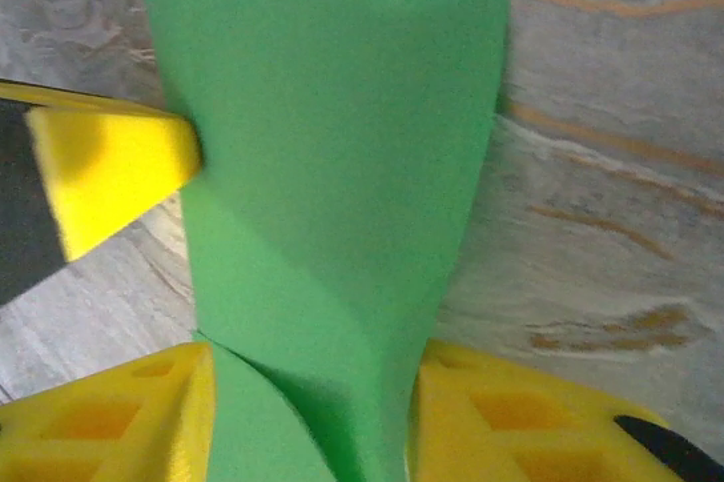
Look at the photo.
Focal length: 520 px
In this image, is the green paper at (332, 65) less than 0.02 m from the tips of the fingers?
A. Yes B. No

B.

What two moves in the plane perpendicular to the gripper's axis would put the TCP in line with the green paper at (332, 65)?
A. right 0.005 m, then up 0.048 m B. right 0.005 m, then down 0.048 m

A.

